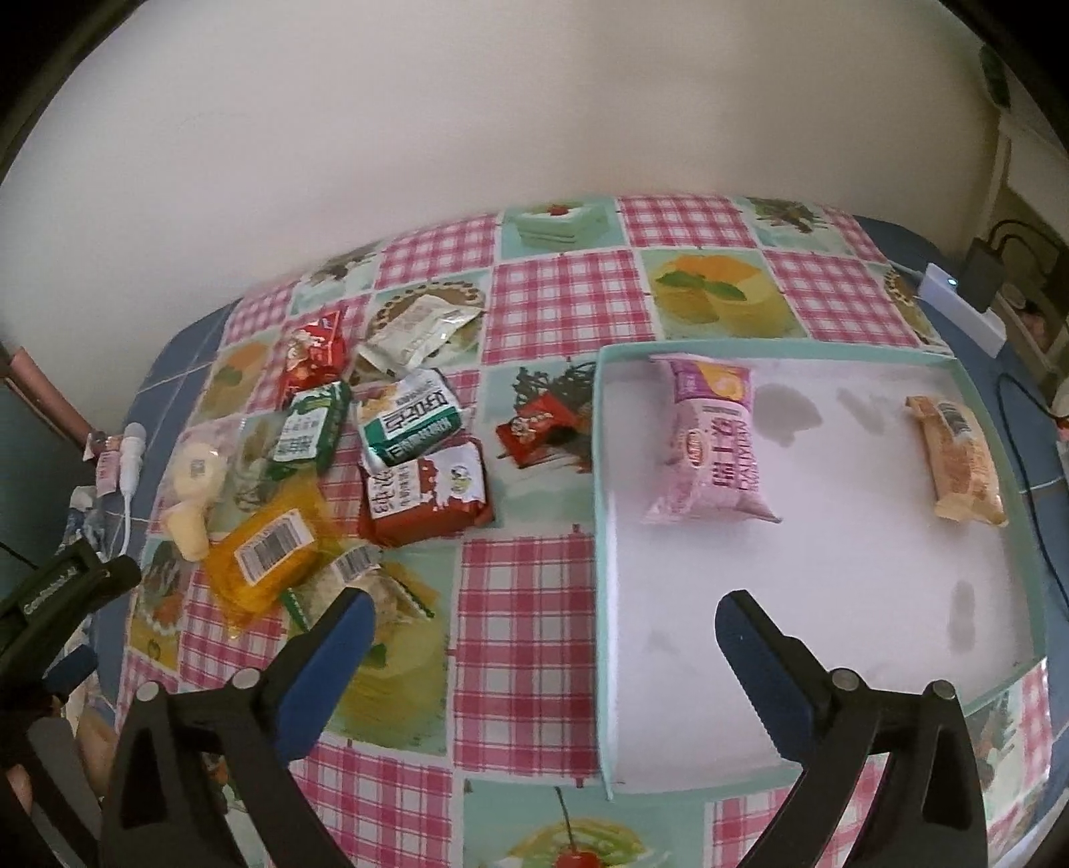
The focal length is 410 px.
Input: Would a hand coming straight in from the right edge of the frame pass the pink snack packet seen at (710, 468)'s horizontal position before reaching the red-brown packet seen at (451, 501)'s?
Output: Yes.
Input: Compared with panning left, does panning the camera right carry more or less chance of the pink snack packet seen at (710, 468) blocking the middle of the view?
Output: More.
